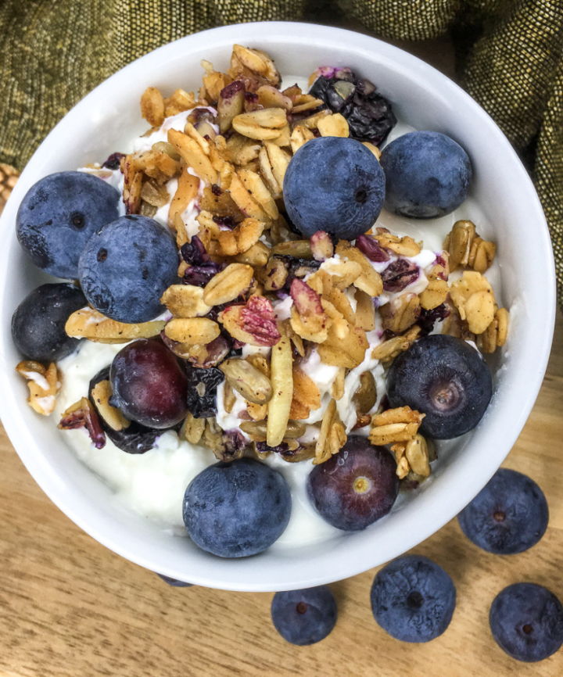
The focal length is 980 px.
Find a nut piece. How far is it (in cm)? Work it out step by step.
Position in the image: (280, 392)
Edge pixels: (275, 445), (285, 337)
Span in pixels = √((285 − 275)² + (445 − 337)²) = 108 px
Real span ≈ 1.7 cm
Distance = focal length × real span ÷ span in pixels = 980 × 1.7 ÷ 108 = 15.4 cm
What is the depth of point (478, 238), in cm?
16.4
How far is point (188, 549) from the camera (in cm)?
16.7
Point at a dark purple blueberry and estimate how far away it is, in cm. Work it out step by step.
Position in the image: (237, 508)
Edge pixels: (184, 522), (290, 492)
Span in pixels = √((290 − 184)² + (522 − 492)²) = 110 px
Real span ≈ 1.8 cm
Distance = focal length × real span ÷ span in pixels = 980 × 1.8 ÷ 110 = 16.0 cm
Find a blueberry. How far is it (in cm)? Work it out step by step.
Position in the image: (63, 219)
Edge pixels: (33, 262), (96, 177)
Span in pixels = √((96 − 33)² + (262 − 177)²) = 106 px
Real span ≈ 1.7 cm
Distance = focal length × real span ÷ span in pixels = 980 × 1.7 ÷ 106 = 15.7 cm
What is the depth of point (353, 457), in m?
0.16
